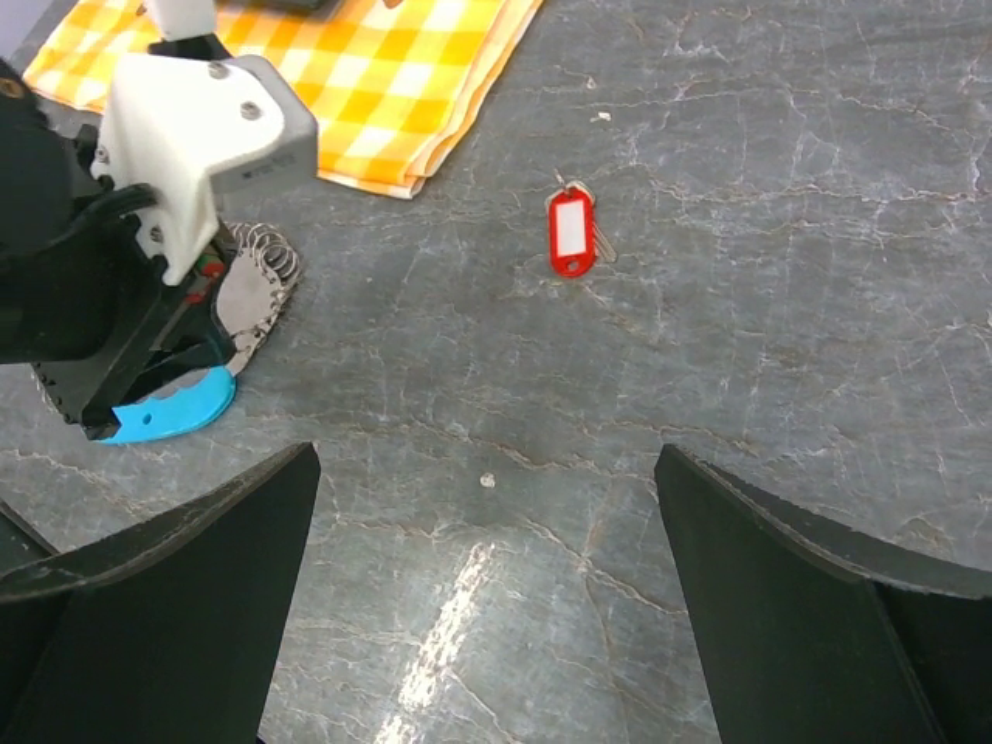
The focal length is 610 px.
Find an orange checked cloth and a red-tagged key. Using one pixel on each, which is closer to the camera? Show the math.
Orange checked cloth: at (394, 81), depth ≈ 37.9 cm
Red-tagged key: at (569, 208), depth ≈ 30.7 cm
Comparison: 30.7 < 37.9
Closer to the camera: red-tagged key
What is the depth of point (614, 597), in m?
0.243
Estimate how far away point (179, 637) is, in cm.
8.5
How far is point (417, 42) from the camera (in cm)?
38.5
